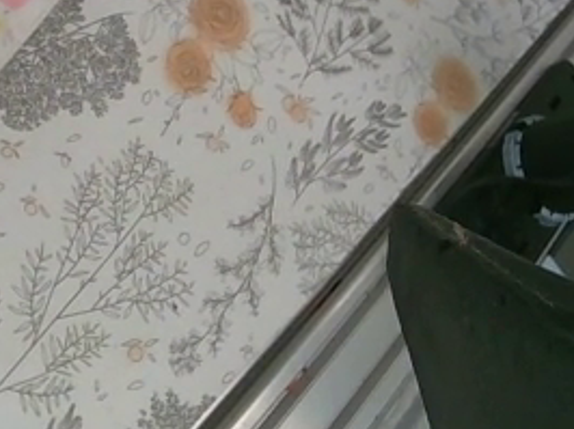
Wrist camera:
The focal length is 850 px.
(1) What is the depth value of point 238,229 in cm? Round it.
Solution: about 45 cm
(2) depth from camera for point 486,48
(in cm) Round it.
Solution: about 61 cm
(3) Would you say point 201,277 or point 383,158 is farther from the camera?
Solution: point 383,158
(4) Camera-to-point 426,294 range in cm? Round it.
Solution: about 14 cm
(5) How far back from the lens is point 80,317 in cm? Round it.
Solution: about 38 cm
(6) Can you tell how far point 449,162 is from the camera in cm? Round it.
Solution: about 56 cm
